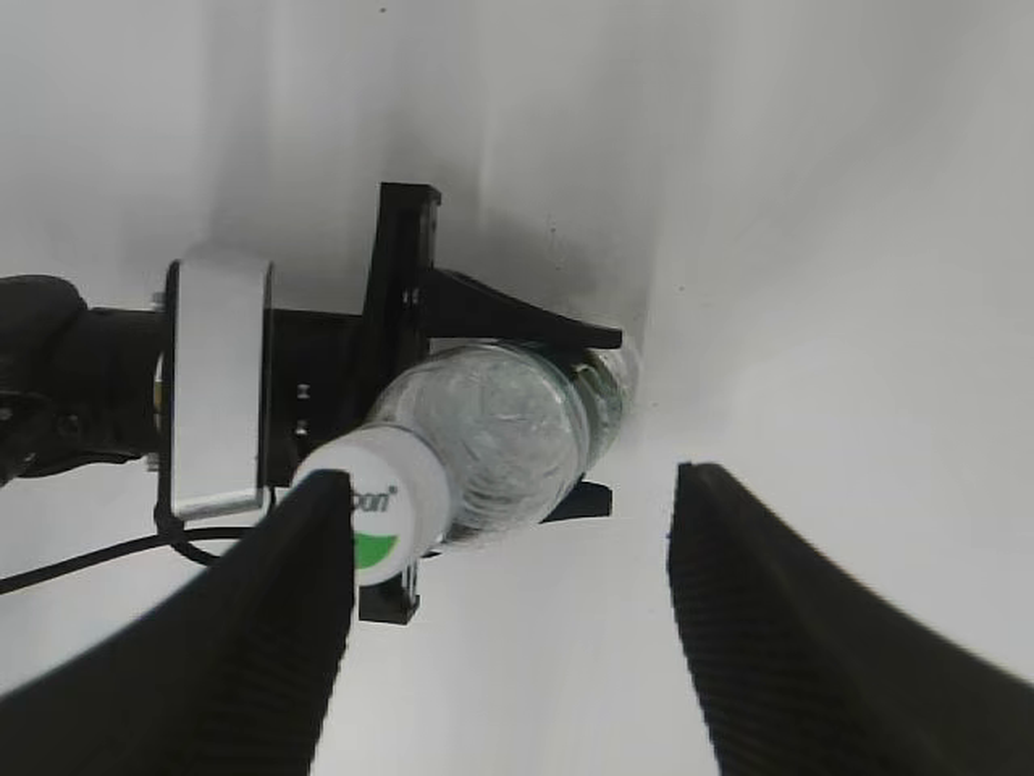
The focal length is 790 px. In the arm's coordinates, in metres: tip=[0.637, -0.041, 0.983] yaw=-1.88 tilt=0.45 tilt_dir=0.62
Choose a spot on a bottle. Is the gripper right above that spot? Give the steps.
Bottle: at (503, 429)
Spot straight below the gripper: (690, 341)
Error right in the image: about -0.035 m
Error up in the image: about -0.010 m
Image right, in the arm's axes = (cos(yaw), sin(yaw)) = (cos(-1.88), sin(-1.88)) = (-0.304, -0.953)
Image up, in the arm's axes = (-sin(yaw), cos(yaw)) = (0.953, -0.304)
Move = error right * image right + error up * image up = -0.035 * (-0.304, -0.953) + (-0.010) * (0.953, -0.304) = (0.001, 0.036) m
Goal = tip + move = (0.637, -0.041) + (0.001, 0.036) = (0.638, -0.005) m
Length of the move = sqrt(0.001^2 + 0.036^2) = 0.036 m
Lined up (within 0.02 m)? 0.036 >= 0.02, so no
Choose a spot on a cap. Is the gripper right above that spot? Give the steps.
Cap: at (374, 503)
Spot straight below the gripper: (690, 341)
Error right in the image: about -0.036 m
Error up in the image: about -0.008 m
Image right, in the arm's axes = (cos(yaw), sin(yaw)) = (cos(-1.88), sin(-1.88)) = (-0.304, -0.953)
Image up, in the arm's axes = (-sin(yaw), cos(yaw)) = (0.953, -0.304)
Move = error right * image right + error up * image up = -0.036 * (-0.304, -0.953) + (-0.008) * (0.953, -0.304) = (0.003, 0.037) m
Goal = tip + move = (0.637, -0.041) + (0.003, 0.037) = (0.640, -0.004) m
Length of the move = sqrt(0.003^2 + 0.037^2) = 0.037 m
Lined up (within 0.02 m)? 0.037 >= 0.02, so no
